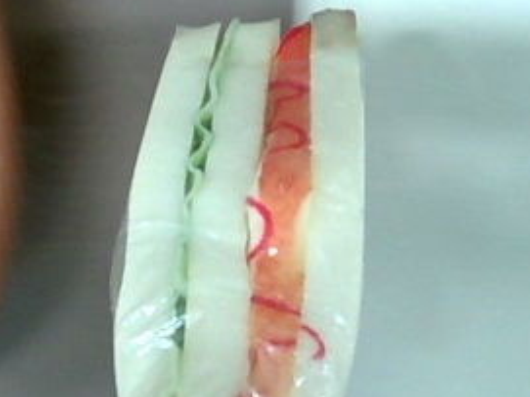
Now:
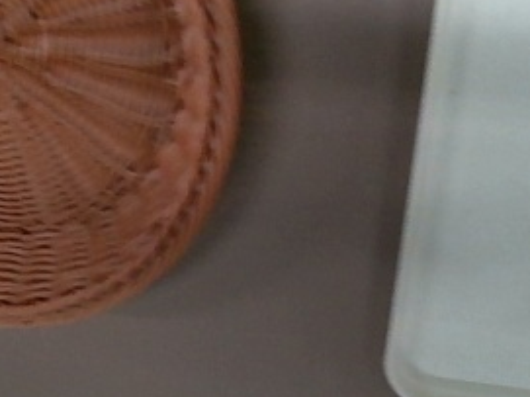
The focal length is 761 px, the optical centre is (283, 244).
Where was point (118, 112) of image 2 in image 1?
out of view
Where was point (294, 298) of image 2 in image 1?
hidden
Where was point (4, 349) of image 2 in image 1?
out of view
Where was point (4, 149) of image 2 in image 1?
out of view
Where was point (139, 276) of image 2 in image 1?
out of view
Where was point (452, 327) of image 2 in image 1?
out of view
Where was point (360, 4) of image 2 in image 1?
out of view
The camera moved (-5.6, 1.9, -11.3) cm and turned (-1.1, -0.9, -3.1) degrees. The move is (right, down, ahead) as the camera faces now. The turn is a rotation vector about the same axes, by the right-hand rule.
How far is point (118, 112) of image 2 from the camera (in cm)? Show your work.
In image 1: out of view, so can't triangulate
Depth by eye ≈ 39.1 cm
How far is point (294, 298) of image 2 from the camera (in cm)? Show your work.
In image 1: hidden, so can't triangulate
Depth by eye ≈ 43.6 cm
